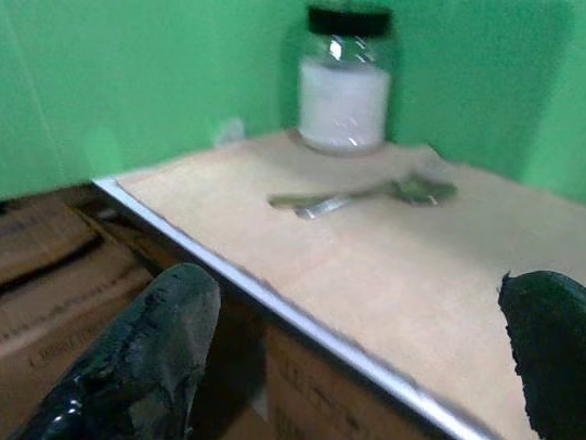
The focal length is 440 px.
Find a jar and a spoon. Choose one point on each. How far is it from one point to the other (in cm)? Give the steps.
Jar: pixel (347, 62), depth: about 48.9 cm
Spoon: pixel (416, 190), depth: about 45.9 cm
Offset in the image plane: about 16.5 cm
Depth offset = 48.9 - 45.9 = 3.0 cm
Total distance = sqrt(offset in the image plane^2 + depth offset^2) = sqrt(16.5^2 + 3.0^2) = 16.8 cm
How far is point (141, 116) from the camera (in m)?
0.456
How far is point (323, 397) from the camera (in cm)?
57.6
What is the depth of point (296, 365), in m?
0.599
